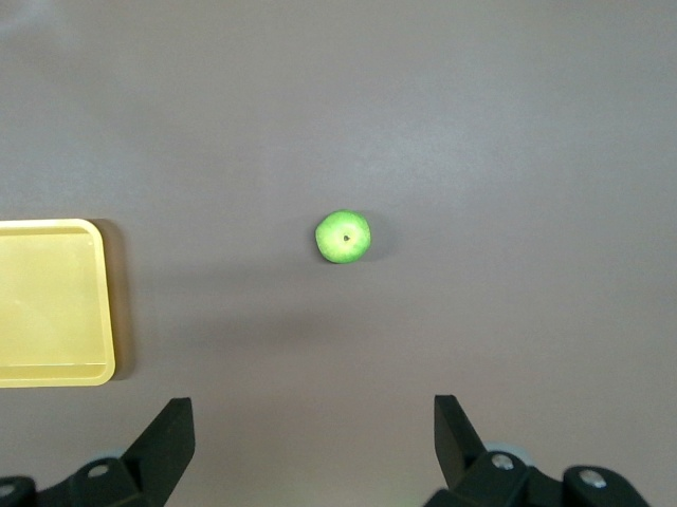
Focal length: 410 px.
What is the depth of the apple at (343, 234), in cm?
56.9
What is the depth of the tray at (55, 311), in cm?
65.1
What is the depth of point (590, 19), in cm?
57.0
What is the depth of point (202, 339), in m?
0.66
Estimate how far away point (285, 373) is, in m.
0.66
